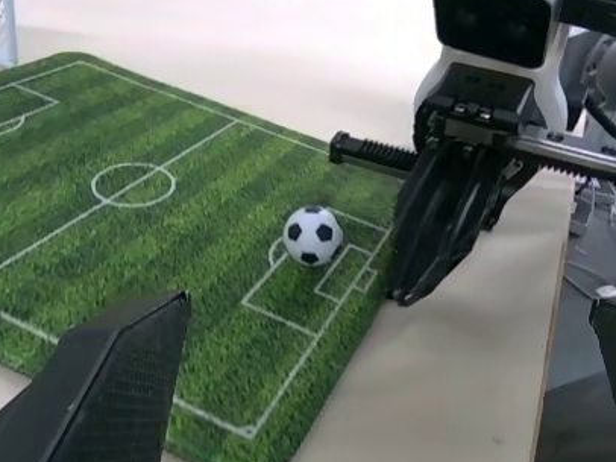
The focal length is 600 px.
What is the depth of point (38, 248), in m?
0.21
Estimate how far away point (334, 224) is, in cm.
23.6
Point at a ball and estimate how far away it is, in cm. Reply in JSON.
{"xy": [314, 234], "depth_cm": 23.0}
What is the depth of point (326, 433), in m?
0.17
